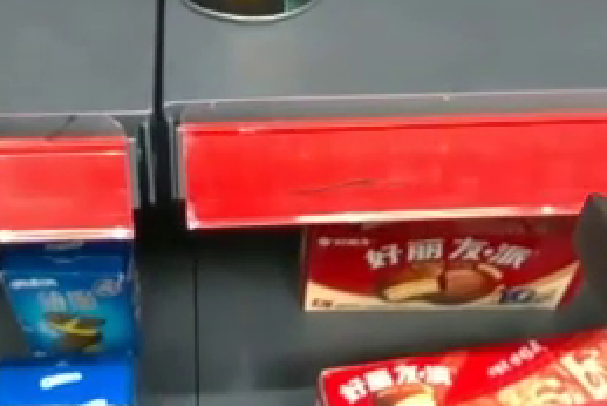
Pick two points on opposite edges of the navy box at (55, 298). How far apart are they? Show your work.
True span ≈ 10.1 cm
Edges: (8, 298), (134, 298)
Apparent span = 134 - 8 = 126 px
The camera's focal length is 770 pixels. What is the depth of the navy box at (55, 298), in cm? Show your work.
Depth = focal length × true span / apparent span = 770 × 10.1 / 126 = 61.7 cm
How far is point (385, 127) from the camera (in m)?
0.288
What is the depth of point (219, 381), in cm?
68.3
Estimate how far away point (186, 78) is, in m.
0.300
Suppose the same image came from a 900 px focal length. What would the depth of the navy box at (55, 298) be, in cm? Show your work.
Depth = focal length × true span / apparent span = 900 × 10.1 / 126 = 72.1 cm
